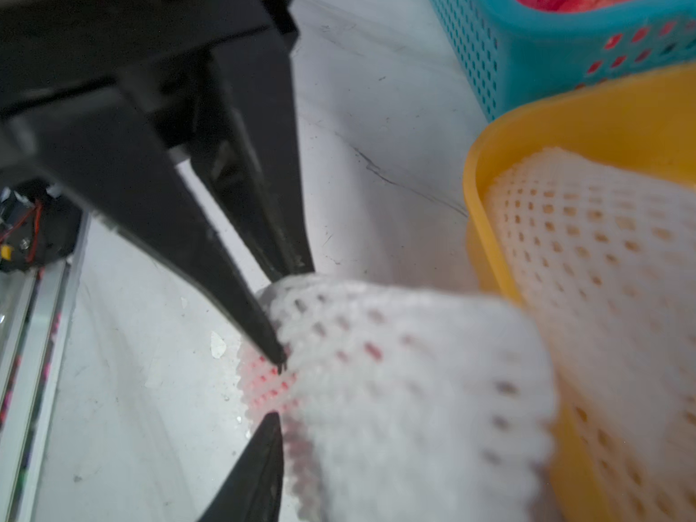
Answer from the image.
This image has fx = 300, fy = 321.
depth of the surface at (274,485) = 81 mm.
the surface at (443,489) z-depth = 67 mm.
estimated depth of the surface at (577,57) = 148 mm.
the surface at (409,115) depth beyond the surface at (97,413) = 69 mm.
the surface at (0,301) depth estimate = 252 mm.
the surface at (583,220) distance from lens = 113 mm.
dist the surface at (97,413) to the surface at (577,57) = 339 mm.
